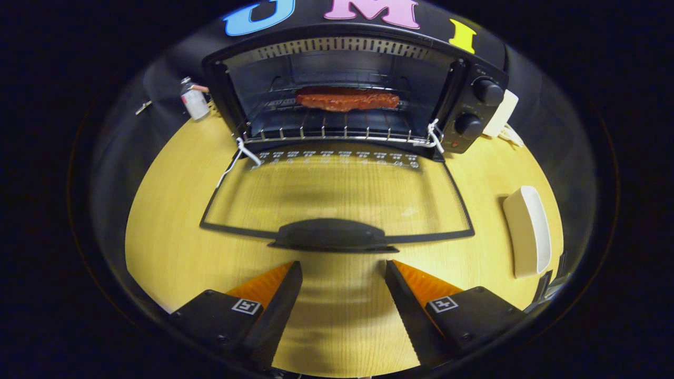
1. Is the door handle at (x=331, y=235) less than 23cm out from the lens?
Yes
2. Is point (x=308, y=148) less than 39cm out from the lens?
Yes
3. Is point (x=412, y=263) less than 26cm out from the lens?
Yes
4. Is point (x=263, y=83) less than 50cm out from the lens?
Yes
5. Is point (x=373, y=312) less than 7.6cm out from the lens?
No
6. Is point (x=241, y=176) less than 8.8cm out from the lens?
No
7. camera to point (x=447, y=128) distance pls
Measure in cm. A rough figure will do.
About 16cm
